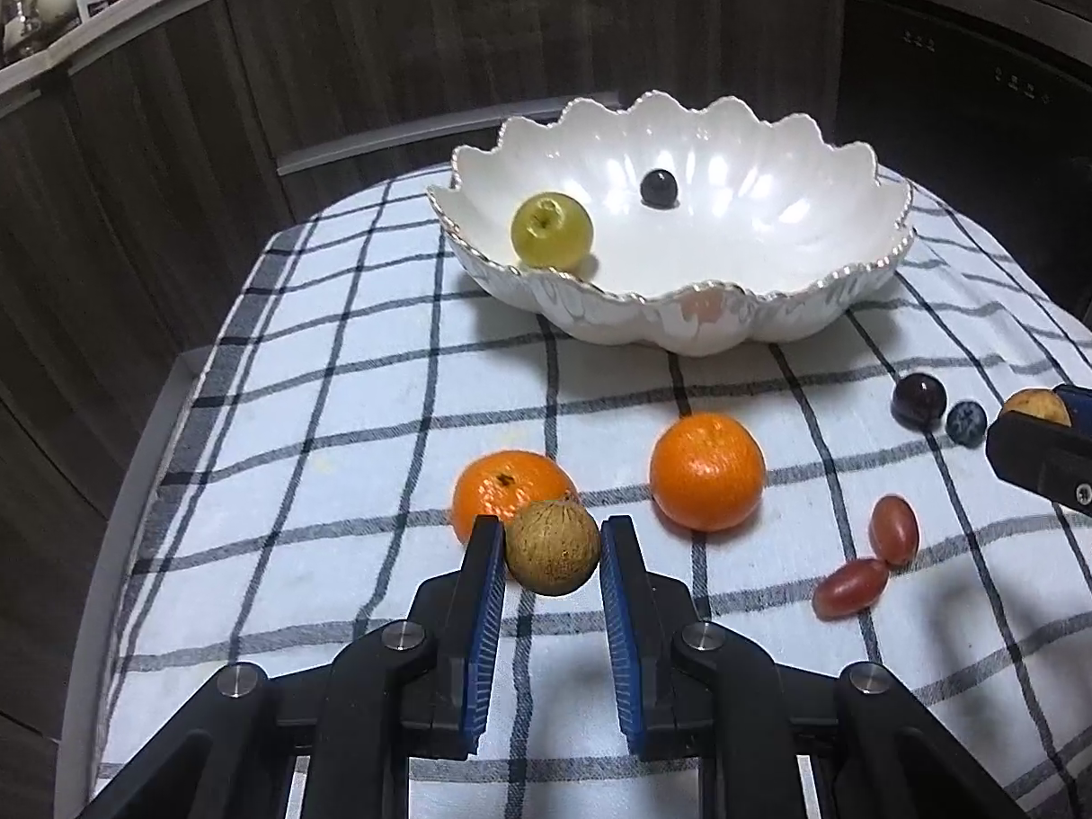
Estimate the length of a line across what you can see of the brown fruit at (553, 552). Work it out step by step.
Physical size ≈ 2.1 cm
Opposite edges: (549, 499), (558, 596)
Size in the image = √((558 − 549)² + (596 − 499)²) = 97 px
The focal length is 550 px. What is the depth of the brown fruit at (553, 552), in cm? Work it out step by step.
Depth = focal length × physical size / size in the image = 550 × 2.1 / 97 = 11.9 cm
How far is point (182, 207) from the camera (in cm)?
80.2
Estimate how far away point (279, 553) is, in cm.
21.3
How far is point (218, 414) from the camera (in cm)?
27.5
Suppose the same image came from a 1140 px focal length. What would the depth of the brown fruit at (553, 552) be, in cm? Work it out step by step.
Depth = focal length × physical size / size in the image = 1140 × 2.1 / 97 = 24.7 cm
